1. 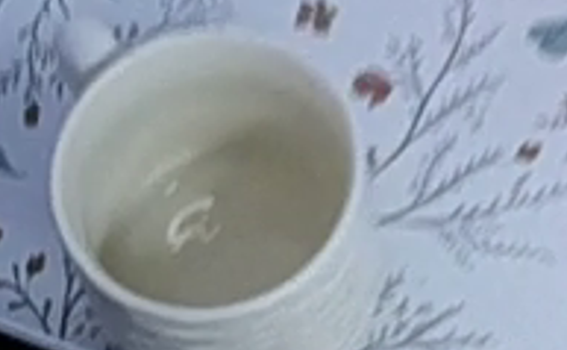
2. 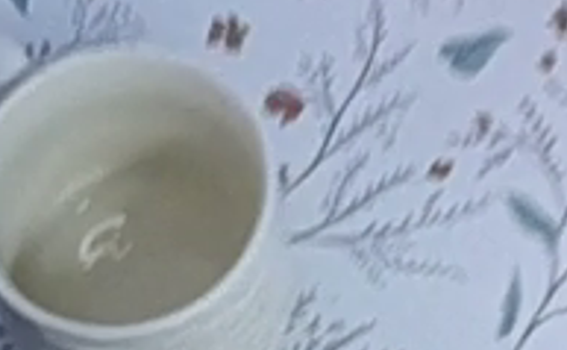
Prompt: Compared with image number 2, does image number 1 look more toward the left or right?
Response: Left.

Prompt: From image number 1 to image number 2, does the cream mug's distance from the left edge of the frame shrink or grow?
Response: Shrink.

